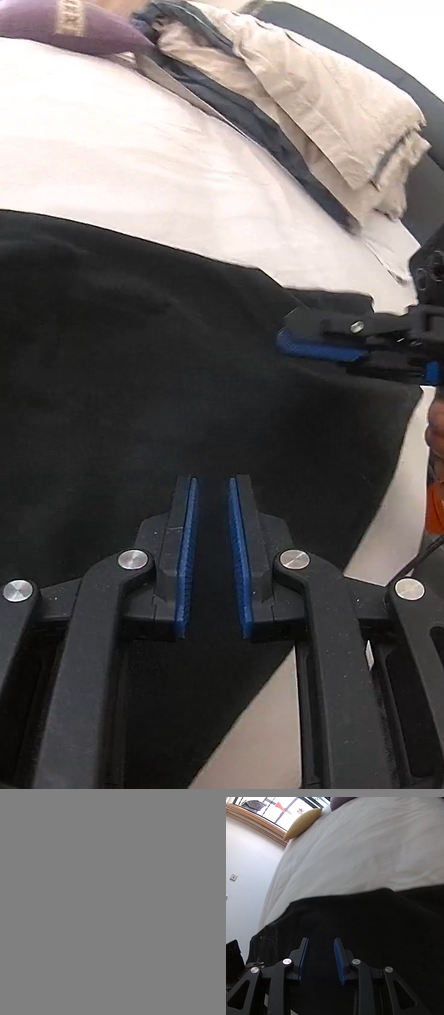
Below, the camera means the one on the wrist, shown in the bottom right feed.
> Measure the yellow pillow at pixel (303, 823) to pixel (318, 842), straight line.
52.1 centimetres
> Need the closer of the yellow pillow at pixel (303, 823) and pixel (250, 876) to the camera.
The yellow pillow at pixel (303, 823)
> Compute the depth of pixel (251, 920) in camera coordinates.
99.9 centimetres
